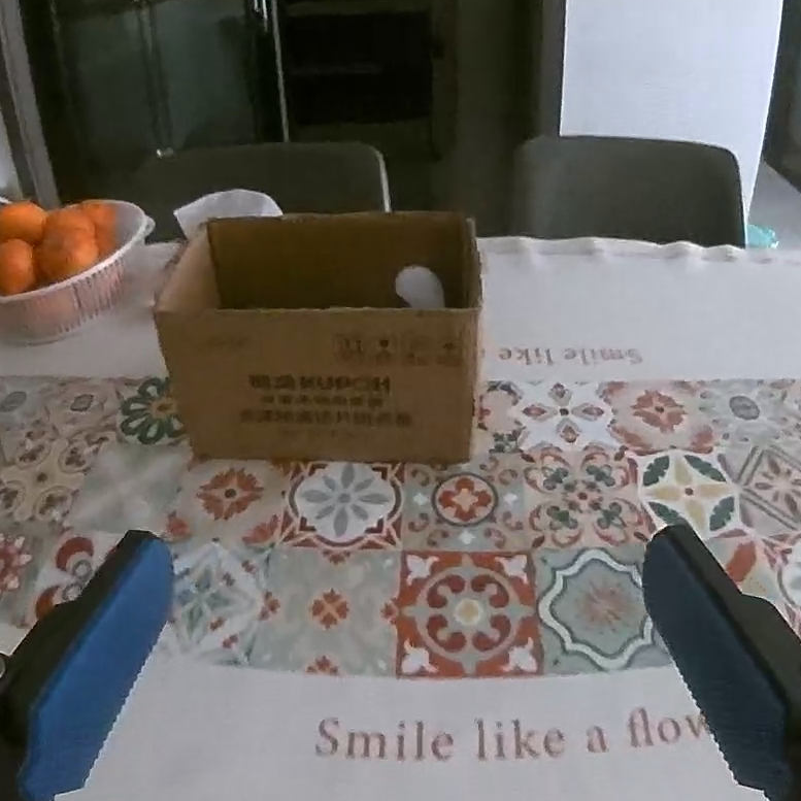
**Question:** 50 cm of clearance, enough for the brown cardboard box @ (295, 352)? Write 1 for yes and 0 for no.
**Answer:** 1

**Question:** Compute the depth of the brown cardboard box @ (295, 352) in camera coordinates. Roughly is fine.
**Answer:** 44 cm

